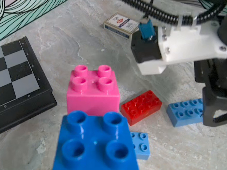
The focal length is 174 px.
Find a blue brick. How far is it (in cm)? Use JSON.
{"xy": [96, 151], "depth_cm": 7.0}
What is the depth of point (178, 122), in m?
0.28
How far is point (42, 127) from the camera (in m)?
0.30
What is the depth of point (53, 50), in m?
0.43
